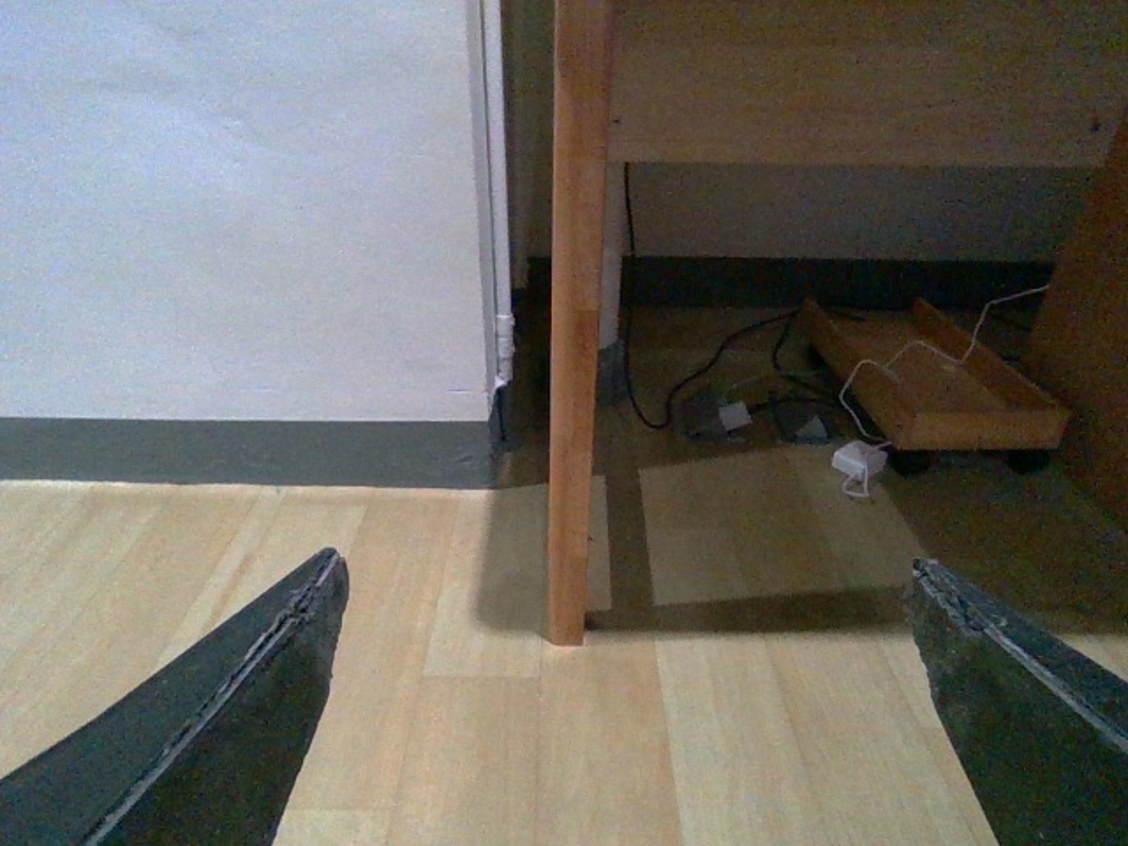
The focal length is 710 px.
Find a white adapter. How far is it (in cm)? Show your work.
Location: (855, 459)
Endpoints: (838, 450), (880, 471)
Size in pixels = √((880 - 838)² + (471 - 450)²) = 47 px
Real size ≈ 6.7 cm
Distance = focal length × real size / size in pixels = 710 × 6.7 / 47 = 101.2 cm
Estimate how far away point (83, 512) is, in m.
0.960
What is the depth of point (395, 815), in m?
0.606
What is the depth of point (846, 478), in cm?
104.7
